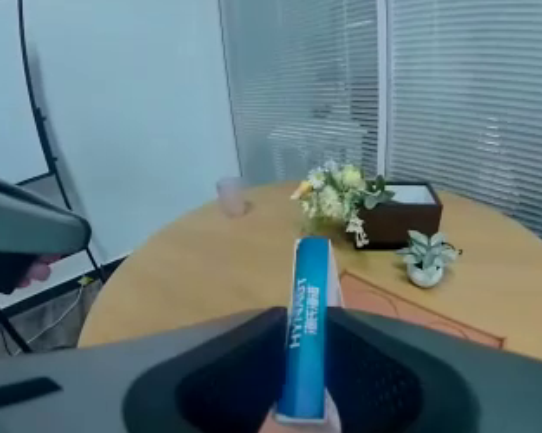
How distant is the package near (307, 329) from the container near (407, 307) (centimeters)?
27.3 centimeters
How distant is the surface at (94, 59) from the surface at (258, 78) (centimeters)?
99.8 centimeters
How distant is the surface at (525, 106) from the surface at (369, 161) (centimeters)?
58.3 centimeters
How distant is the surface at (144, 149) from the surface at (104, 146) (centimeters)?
24.8 centimeters
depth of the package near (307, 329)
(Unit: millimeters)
114 millimeters
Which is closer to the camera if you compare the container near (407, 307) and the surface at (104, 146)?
The container near (407, 307)
